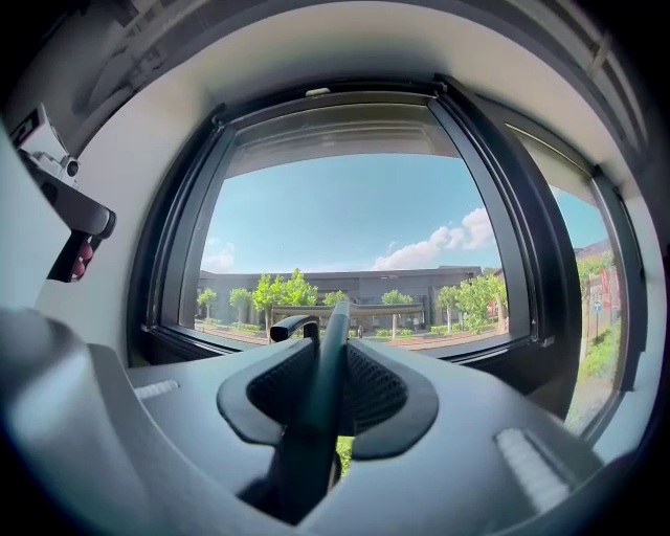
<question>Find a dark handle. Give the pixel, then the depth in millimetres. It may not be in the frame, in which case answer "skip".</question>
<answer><320, 403>, 68 millimetres</answer>
